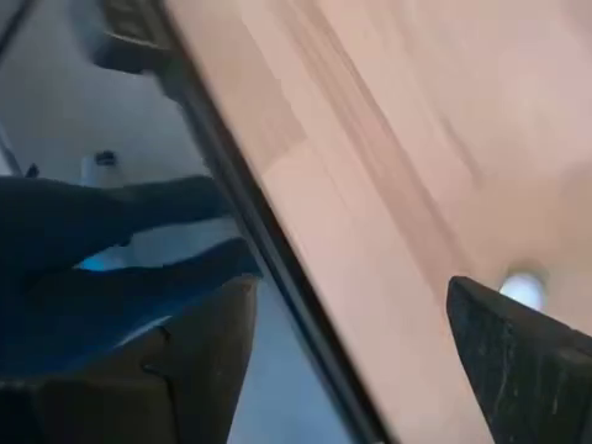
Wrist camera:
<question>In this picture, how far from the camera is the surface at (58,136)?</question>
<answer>179.7 cm.</answer>
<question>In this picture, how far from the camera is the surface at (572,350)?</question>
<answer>6.3 cm.</answer>
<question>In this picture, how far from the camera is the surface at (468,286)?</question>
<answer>9.8 cm.</answer>
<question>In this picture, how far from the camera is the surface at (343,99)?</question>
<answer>23.2 cm.</answer>
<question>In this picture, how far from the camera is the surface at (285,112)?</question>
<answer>25.3 cm.</answer>
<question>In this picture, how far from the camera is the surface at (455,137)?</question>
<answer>20.4 cm.</answer>
